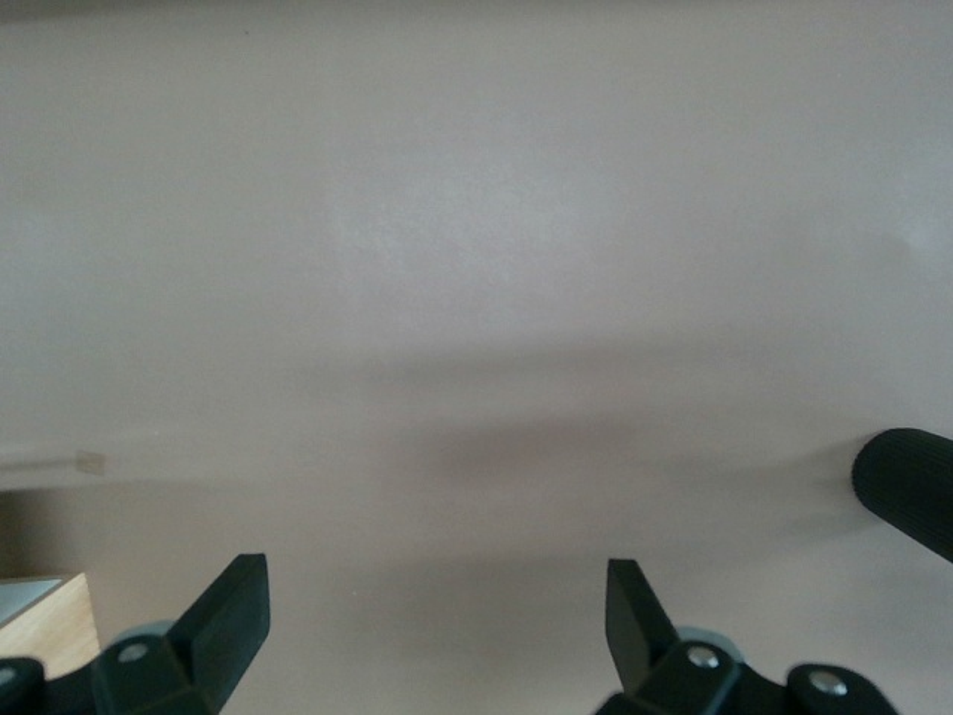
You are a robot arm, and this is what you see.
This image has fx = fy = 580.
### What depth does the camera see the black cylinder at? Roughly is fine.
51 cm.

